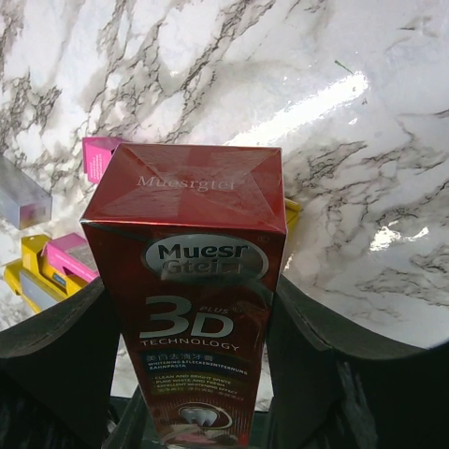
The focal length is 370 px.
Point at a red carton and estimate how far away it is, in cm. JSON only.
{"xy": [184, 222], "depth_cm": 9.4}
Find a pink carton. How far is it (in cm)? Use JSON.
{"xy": [68, 253], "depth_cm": 41.2}
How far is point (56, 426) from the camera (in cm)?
7.6
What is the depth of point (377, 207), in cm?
23.5
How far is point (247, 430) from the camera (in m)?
0.192
